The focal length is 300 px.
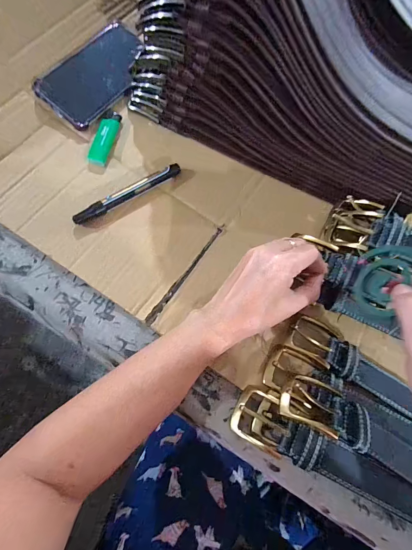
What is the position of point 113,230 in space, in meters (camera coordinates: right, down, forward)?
(-0.108, -0.052, 0.346)

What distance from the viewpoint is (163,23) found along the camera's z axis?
30.6cm

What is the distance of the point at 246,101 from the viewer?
348 millimetres

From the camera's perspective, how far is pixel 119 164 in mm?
385

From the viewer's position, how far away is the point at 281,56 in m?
0.303

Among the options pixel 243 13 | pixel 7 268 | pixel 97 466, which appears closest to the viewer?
pixel 97 466

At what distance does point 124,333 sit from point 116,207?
14.8cm

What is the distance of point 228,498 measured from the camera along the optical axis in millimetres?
369

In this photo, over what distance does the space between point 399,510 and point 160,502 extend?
253mm

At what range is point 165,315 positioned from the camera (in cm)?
31.7

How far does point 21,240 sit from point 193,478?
1.156 ft

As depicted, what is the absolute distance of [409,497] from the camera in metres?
0.269

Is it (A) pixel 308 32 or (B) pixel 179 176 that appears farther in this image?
(B) pixel 179 176

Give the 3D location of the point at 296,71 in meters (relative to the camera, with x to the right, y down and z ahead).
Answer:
(0.094, -0.212, 0.312)

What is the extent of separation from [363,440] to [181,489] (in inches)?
9.04

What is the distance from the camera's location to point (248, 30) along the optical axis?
29.1 cm

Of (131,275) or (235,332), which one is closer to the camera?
(235,332)

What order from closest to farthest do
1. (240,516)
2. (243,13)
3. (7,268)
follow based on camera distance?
(243,13)
(7,268)
(240,516)

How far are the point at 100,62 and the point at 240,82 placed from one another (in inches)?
8.36

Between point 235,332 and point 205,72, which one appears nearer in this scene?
point 235,332

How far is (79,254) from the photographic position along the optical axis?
33.5cm

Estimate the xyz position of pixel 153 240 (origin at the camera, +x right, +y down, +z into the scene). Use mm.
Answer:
(-62, -40, 350)

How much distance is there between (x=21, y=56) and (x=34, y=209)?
0.658 feet
